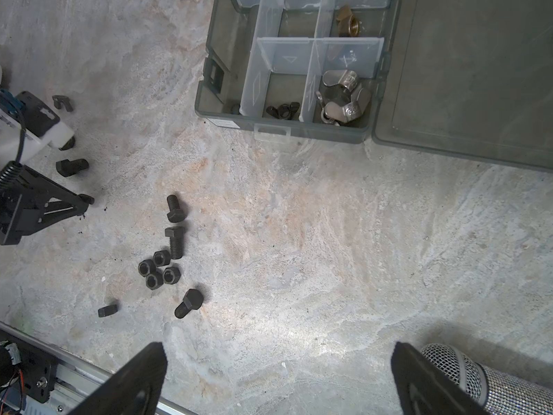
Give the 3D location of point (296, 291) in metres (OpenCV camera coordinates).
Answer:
(0.024, 0.098, 0.283)

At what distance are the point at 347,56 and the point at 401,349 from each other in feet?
0.843

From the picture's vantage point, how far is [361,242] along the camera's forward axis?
267 mm

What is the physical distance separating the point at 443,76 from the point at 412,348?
28.0 cm

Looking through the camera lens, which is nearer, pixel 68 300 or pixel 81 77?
pixel 68 300

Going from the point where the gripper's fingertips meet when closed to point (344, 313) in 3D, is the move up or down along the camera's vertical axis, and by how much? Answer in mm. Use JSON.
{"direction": "down", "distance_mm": 61}

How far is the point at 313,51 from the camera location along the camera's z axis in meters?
0.242

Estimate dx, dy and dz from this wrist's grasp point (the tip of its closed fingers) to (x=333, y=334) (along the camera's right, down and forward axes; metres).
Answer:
(0.068, 0.085, 0.176)

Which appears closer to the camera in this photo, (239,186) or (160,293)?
(239,186)

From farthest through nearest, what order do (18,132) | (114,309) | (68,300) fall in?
(68,300) → (114,309) → (18,132)

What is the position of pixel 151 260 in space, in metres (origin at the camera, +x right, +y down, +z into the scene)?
(-0.185, 0.074, 0.342)

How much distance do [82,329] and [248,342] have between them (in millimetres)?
296

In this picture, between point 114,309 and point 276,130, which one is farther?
point 114,309

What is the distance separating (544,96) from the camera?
0.231m

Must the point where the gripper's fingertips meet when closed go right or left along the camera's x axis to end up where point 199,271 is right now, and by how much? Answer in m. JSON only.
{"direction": "left", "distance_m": 0.107}

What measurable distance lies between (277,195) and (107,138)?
0.988 feet

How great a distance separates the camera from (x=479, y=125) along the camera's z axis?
243 millimetres

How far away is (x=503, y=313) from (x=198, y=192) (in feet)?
1.221

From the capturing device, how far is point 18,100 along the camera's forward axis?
28.5 cm

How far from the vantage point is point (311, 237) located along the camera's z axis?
28.3cm

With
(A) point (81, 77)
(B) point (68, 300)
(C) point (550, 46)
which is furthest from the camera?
(A) point (81, 77)

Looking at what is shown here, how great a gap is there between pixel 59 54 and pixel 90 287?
385 mm

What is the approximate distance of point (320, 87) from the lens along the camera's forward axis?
272mm

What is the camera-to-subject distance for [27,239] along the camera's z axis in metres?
0.424

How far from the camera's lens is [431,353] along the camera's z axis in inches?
8.33

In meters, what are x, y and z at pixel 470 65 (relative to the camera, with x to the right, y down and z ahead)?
(0.201, -0.137, 0.250)

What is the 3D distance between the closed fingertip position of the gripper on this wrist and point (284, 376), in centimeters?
23.5
